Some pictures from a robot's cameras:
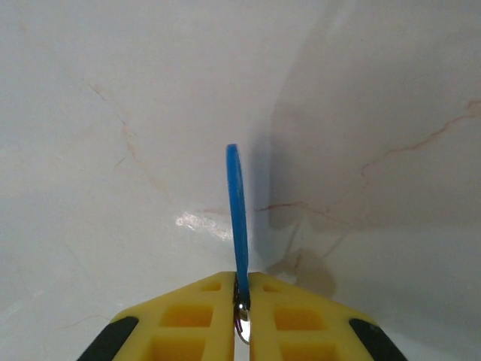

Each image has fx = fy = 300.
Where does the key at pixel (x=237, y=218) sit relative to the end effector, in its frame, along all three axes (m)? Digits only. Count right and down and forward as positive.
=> [-0.002, -0.029, -0.005]
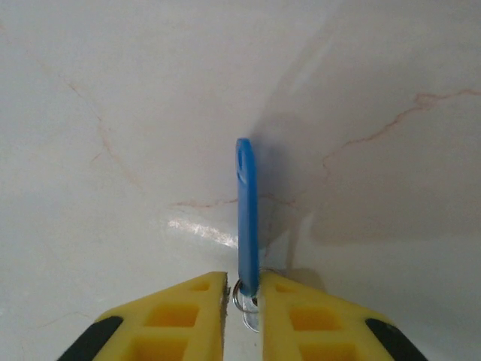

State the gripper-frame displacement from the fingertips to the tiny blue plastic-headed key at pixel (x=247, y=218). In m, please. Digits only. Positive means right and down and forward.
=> [0.001, -0.025, 0.002]
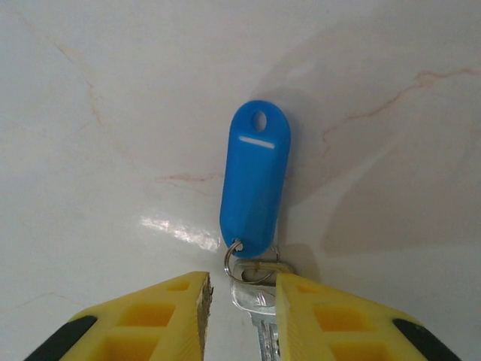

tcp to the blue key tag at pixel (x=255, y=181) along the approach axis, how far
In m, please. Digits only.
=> 0.007
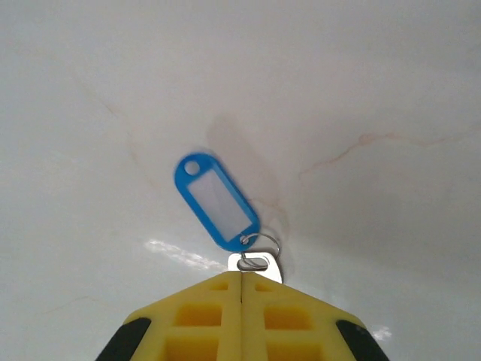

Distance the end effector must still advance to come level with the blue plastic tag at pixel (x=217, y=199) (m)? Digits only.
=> 0.050
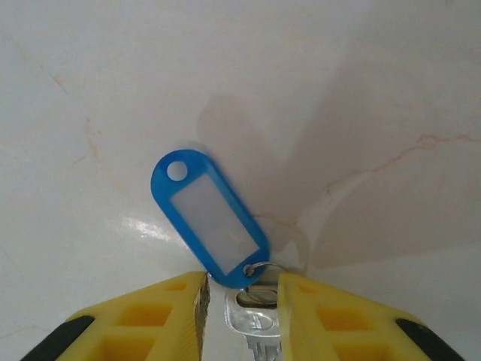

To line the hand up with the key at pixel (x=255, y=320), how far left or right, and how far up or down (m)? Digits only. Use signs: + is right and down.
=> [0.004, 0.016]
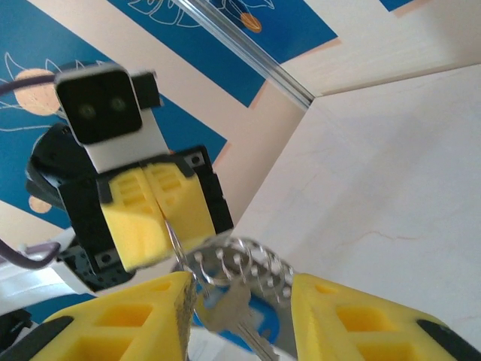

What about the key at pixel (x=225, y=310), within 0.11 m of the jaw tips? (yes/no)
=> yes
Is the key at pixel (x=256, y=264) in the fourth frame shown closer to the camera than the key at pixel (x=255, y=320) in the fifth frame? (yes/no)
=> no
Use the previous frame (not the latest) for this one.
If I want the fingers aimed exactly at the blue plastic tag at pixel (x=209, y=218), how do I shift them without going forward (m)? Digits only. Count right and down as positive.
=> [-0.012, -0.015]
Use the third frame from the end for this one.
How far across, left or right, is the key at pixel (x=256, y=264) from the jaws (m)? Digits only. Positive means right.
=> 0.006
